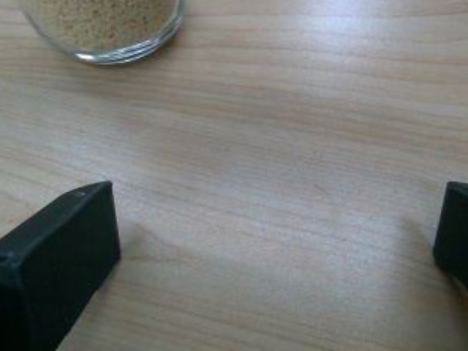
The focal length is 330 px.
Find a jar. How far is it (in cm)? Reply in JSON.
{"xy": [107, 26], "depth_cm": 10.7}
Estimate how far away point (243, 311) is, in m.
0.089
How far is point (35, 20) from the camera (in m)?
0.108
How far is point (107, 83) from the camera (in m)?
0.125
